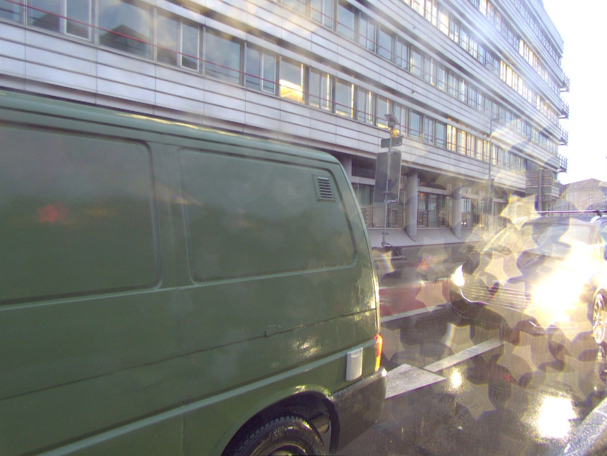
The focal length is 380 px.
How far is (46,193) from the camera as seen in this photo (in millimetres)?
1069

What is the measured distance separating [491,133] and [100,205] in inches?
1225

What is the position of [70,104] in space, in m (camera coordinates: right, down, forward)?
(-0.78, -0.40, 1.25)

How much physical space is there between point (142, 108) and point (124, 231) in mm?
475

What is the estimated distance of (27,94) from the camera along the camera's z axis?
119 centimetres

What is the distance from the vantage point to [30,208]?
1.03 m

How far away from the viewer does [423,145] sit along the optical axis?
20622mm

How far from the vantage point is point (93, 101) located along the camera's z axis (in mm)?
1334

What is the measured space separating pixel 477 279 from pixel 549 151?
4180 centimetres

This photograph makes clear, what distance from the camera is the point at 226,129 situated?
5.36 feet

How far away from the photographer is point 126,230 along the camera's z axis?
119cm

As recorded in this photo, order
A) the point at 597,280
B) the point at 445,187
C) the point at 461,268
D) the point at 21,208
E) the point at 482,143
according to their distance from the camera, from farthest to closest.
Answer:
the point at 482,143 > the point at 445,187 > the point at 461,268 > the point at 597,280 > the point at 21,208

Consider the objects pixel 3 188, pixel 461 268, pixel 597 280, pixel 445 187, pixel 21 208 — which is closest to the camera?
pixel 21 208

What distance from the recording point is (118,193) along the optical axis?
1.19m

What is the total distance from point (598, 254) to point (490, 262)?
156 centimetres

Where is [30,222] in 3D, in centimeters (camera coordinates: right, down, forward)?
(-74, -2, 102)

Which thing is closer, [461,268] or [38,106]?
[38,106]

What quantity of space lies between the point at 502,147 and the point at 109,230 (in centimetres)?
3284

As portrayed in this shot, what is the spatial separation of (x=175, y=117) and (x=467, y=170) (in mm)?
25862

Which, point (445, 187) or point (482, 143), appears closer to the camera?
point (445, 187)

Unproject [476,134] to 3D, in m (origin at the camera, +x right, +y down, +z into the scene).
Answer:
(11.96, -6.19, 25.99)

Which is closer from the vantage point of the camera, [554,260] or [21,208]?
[21,208]

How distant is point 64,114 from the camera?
116 centimetres
